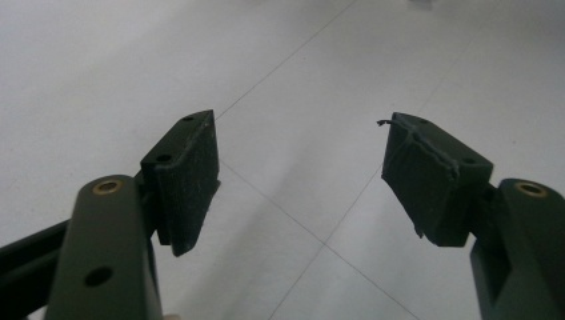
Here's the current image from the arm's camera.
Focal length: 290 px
Q: Tell me the distance from the viewpoint to the surface at (248, 75). Use m. Format: JSON
A: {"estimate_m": 0.191}
Q: Depth to the surface at (111, 146), please. Use m. Format: JSON
A: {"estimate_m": 0.162}
Q: Which is closer to the camera if you compare the surface at (155, 100) and the surface at (284, 271)? Format: JSON
A: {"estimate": "surface at (284, 271)"}
Q: Determine whether the surface at (509, 88) is located at a distance greater than 0.4 m from the camera. Format: JSON
A: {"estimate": false}
Q: What distance separates the surface at (95, 198) from the camera in m? Format: JSON
A: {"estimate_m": 0.073}
Q: the depth at the surface at (539, 119) in m? Format: JSON
A: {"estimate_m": 0.182}
Q: Give the 3D distance separating the surface at (155, 100) and the surface at (539, 119). Use m. Format: JSON
A: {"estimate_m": 0.242}
